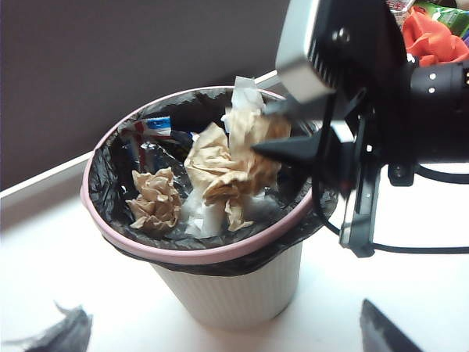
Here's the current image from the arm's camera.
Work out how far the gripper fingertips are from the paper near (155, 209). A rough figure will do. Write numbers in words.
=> Two hundred forty-four millimetres
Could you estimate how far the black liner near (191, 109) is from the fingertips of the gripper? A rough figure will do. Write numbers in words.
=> Three hundred seventy-eight millimetres
